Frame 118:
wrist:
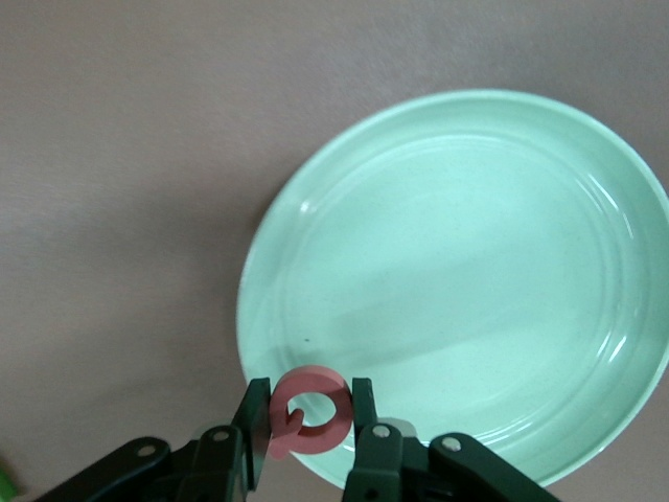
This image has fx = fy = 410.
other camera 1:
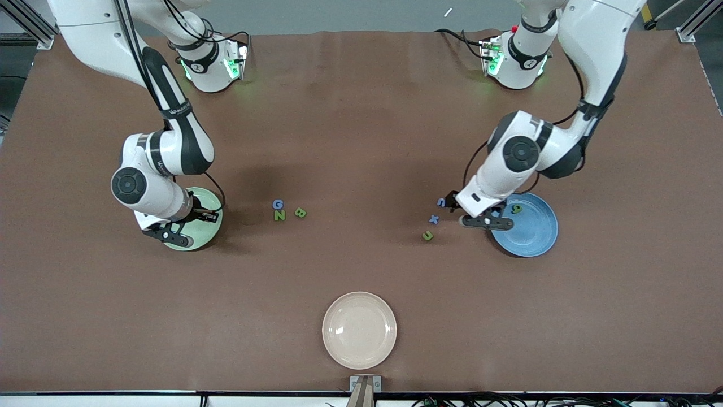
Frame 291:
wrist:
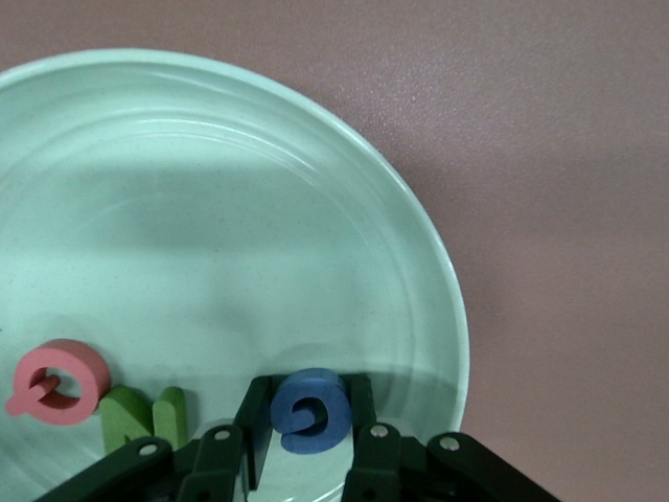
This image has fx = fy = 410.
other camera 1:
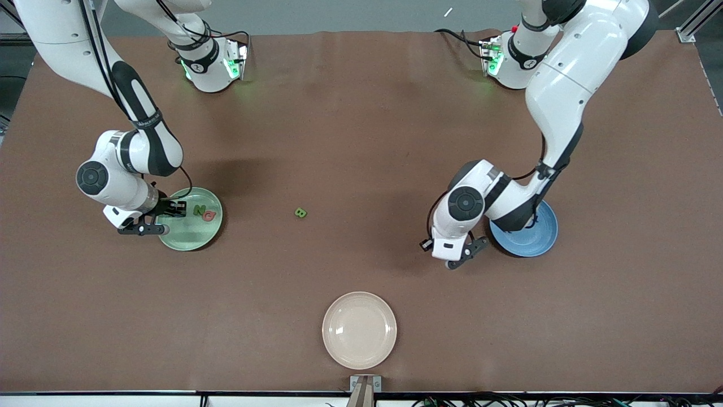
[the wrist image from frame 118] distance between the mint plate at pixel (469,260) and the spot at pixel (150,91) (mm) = 162
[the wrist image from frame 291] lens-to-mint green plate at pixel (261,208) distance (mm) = 139
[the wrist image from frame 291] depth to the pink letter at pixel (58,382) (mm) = 154
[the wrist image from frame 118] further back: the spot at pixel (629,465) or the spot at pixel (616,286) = spot at pixel (629,465)
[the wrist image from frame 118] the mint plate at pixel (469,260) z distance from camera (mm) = 193
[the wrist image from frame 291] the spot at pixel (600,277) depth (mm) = 149
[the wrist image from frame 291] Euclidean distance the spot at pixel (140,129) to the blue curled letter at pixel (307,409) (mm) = 114
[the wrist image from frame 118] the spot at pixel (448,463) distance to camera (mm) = 101
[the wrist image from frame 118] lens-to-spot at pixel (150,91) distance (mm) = 172
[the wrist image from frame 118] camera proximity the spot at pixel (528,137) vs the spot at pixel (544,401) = spot at pixel (528,137)
